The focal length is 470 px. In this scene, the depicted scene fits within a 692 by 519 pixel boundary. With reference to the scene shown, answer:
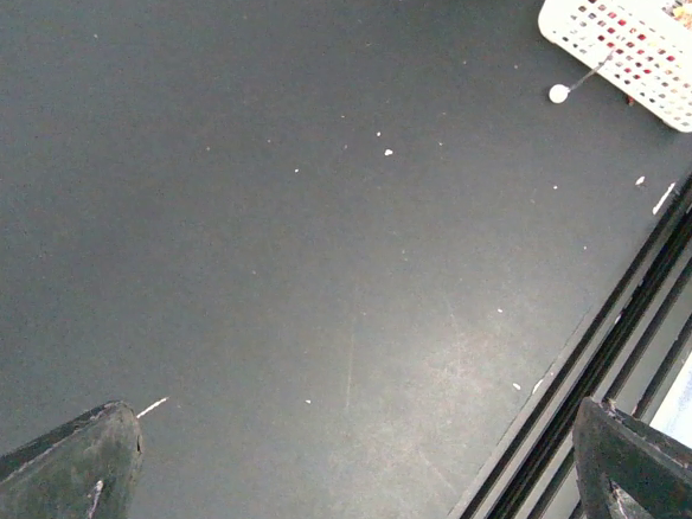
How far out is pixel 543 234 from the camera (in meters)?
0.408

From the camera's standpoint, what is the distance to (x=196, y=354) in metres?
0.331

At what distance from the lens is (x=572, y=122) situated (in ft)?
1.442

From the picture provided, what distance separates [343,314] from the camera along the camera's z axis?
0.357 m

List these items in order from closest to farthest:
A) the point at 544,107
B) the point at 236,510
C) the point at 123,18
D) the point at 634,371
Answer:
the point at 236,510 < the point at 123,18 < the point at 634,371 < the point at 544,107

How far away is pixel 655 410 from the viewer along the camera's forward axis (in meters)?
0.394

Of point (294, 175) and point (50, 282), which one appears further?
point (294, 175)

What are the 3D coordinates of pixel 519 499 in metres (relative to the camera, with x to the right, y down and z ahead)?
(0.137, 0.190, 0.358)

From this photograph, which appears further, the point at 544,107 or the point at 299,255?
the point at 544,107

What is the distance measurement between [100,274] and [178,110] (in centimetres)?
13.7

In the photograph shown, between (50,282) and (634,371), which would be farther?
(634,371)

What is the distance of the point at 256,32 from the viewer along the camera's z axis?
392 millimetres

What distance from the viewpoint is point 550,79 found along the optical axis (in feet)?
1.458

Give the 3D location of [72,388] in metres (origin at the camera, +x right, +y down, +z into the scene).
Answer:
(-0.182, 0.086, 0.311)

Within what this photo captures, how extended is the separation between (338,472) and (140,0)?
398 millimetres

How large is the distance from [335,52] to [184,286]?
23.4 cm

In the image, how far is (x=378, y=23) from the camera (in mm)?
418

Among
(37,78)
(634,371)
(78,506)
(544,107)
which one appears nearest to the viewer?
(78,506)

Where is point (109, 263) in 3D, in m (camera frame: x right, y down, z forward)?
(-0.167, 0.003, 0.332)

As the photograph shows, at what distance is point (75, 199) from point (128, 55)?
123mm

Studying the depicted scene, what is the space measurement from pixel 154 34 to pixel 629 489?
420 mm

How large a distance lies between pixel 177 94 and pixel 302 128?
0.100m

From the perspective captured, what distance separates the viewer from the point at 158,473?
0.310 meters
